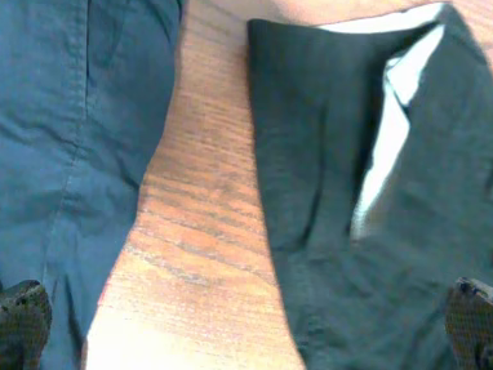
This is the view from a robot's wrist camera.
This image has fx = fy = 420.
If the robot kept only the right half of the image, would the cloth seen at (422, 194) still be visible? Yes.
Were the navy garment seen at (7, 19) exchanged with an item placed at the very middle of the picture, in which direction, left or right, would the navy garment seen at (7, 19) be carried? Right.
